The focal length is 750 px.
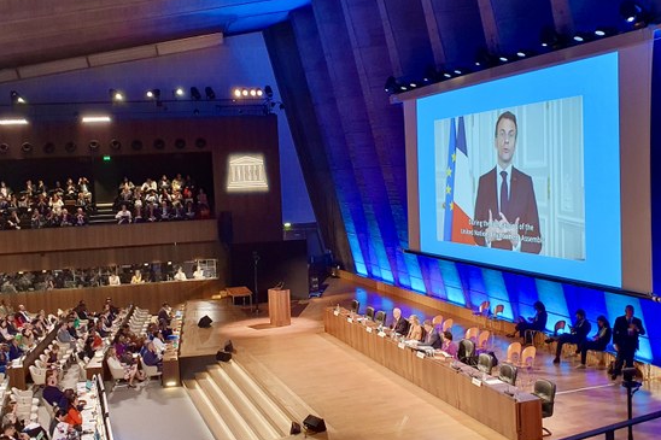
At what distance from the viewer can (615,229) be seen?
33.7 ft

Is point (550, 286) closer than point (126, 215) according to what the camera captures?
Yes

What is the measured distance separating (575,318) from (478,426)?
4.16 m

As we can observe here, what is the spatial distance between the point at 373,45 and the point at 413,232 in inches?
170

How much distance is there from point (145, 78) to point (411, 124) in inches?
498

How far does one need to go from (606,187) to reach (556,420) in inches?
127

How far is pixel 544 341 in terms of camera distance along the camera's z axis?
13.3 meters

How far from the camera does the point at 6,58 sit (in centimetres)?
1955

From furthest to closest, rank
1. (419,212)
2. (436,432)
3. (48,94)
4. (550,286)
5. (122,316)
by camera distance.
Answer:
1. (48,94)
2. (122,316)
3. (419,212)
4. (550,286)
5. (436,432)

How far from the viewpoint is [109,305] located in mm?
19902

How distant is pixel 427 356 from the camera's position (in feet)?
37.0

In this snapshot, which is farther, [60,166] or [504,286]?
[60,166]

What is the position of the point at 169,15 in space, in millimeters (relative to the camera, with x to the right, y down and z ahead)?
(-3843, -4884, 17836)

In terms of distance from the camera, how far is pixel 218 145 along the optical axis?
23.4 m

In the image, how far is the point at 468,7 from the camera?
1432 centimetres

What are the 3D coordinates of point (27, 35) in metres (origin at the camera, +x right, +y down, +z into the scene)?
(-6.54, -3.98, 15.95)

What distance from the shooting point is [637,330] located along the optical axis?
10.6 meters

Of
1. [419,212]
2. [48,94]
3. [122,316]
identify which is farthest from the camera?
[48,94]

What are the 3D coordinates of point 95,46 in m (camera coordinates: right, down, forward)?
(-6.76, -5.00, 21.38)

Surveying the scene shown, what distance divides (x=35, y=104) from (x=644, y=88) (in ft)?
60.8

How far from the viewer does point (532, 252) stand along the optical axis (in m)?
12.2

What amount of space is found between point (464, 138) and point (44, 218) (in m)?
13.4

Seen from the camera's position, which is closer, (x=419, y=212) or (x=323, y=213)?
(x=419, y=212)
